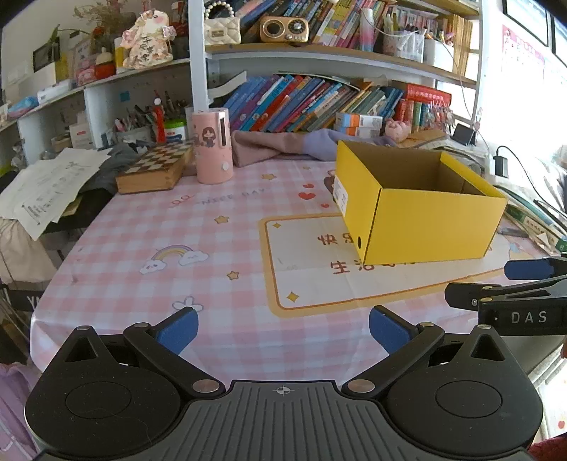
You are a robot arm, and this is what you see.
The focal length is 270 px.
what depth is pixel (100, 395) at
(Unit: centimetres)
The depth is 4.7 cm.

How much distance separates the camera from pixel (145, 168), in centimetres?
Estimated at 54.4 cm.

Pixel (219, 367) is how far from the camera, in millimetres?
The depth is 279 mm.

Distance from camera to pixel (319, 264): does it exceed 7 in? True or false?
True.

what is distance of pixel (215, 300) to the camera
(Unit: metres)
Around 0.307 m.

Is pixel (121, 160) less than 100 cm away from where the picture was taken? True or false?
True.

